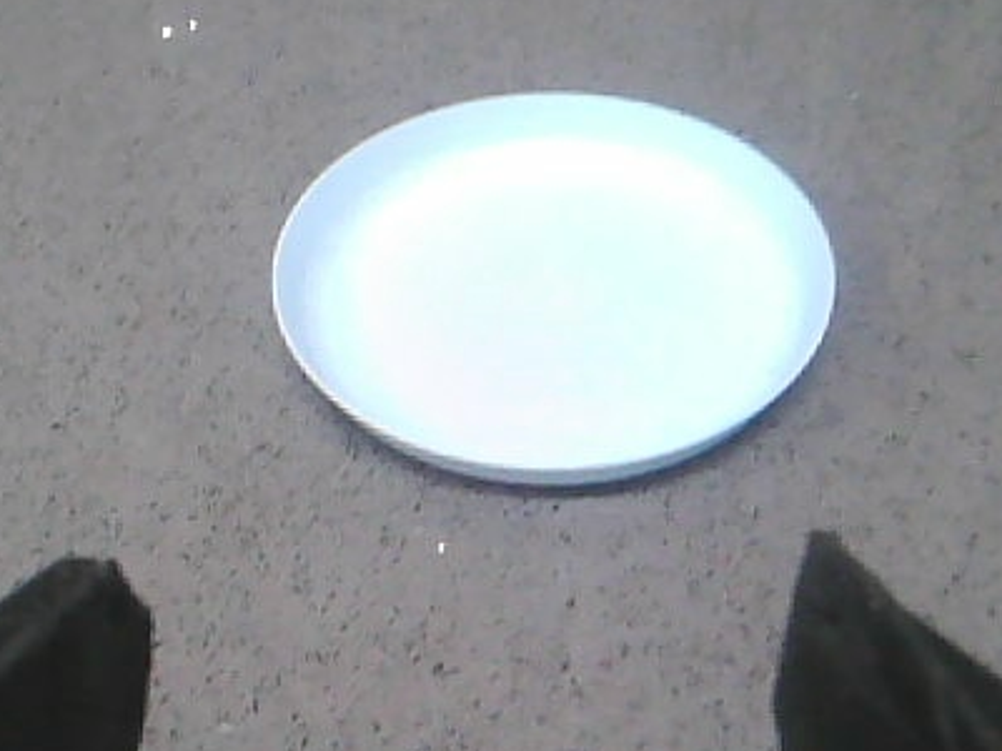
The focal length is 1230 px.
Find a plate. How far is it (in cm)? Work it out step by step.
Location: (544, 286)
Endpoints: (274, 289), (832, 289)
Span in the image = 832 - 274 = 558 px
Actual span: about 17.9 cm
Distance from the camera = focal length * actual span / span in the image = 1230 * 17.9 / 558 = 39.5 cm
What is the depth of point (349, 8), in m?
0.553
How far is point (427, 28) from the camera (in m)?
0.539
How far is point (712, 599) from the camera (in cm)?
33.4
